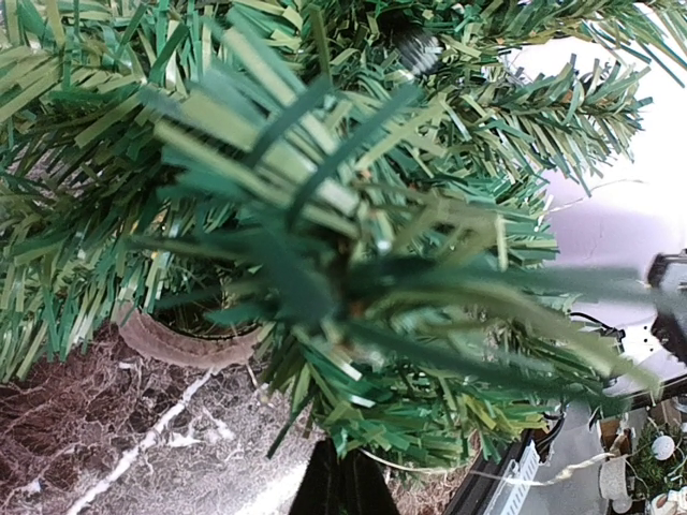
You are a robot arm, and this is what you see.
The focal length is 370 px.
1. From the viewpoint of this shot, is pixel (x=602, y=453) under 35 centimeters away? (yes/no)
No.
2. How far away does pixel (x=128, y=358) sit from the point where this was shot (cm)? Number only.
19.0
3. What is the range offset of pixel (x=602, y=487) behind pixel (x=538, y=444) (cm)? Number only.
11.4
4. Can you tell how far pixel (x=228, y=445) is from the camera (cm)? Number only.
20.6
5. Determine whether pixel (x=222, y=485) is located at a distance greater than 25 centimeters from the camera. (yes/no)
No.
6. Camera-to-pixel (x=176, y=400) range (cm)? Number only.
19.9
